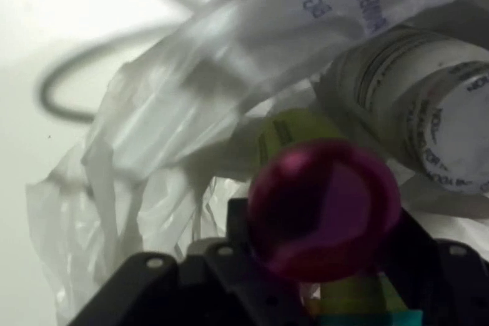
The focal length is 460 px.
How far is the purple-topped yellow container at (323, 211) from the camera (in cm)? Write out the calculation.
True span ≈ 4.6 cm
Edges: (260, 171), (377, 250)
Span in pixels = √((377 - 260)² + (250 - 171)²) = 141 px
Depth = focal length × true span / span in pixels = 460 × 4.6 / 141 = 15.0 cm
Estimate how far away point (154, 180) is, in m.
0.177
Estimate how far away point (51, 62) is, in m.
0.206
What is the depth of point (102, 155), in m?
0.156
